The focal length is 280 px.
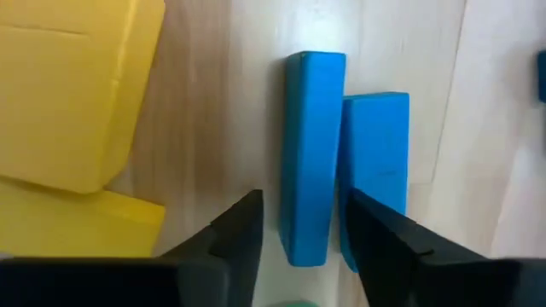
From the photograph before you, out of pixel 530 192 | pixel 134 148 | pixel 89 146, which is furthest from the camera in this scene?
pixel 530 192

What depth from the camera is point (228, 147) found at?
0.110 metres

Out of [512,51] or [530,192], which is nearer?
[512,51]

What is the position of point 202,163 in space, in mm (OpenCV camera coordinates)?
(-29, 3, 110)

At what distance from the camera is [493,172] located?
133 millimetres

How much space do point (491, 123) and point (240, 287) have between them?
130 millimetres

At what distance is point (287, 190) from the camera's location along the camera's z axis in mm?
105

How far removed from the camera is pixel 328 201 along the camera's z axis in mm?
99

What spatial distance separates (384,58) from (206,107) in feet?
0.237

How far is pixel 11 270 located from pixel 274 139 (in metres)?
0.086

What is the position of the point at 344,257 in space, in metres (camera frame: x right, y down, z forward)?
(0.030, 0.046, 0.126)

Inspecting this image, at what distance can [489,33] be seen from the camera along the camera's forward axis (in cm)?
11.3

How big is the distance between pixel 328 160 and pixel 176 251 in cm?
5.5

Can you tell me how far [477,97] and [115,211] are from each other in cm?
15.4

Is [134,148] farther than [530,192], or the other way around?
[530,192]

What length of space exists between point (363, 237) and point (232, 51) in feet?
0.255

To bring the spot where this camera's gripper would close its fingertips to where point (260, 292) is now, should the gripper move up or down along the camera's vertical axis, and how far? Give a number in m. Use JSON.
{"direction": "down", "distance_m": 0.047}

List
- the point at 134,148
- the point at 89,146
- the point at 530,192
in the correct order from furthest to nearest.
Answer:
the point at 530,192, the point at 134,148, the point at 89,146

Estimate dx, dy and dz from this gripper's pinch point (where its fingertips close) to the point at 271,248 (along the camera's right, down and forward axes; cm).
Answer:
(-1.3, 2.3, 1.6)

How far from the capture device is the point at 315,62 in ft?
0.281

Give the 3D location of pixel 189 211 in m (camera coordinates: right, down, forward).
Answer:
(-0.036, 0.023, 0.114)

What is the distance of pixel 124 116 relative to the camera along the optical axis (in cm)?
8.2

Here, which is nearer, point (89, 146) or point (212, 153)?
point (89, 146)

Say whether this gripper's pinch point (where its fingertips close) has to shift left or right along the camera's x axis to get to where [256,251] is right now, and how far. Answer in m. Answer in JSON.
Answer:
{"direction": "left", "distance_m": 0.017}

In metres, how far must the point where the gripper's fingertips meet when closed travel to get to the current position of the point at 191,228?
0.049

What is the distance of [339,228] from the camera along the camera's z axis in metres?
0.126

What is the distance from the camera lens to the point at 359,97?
0.329 ft
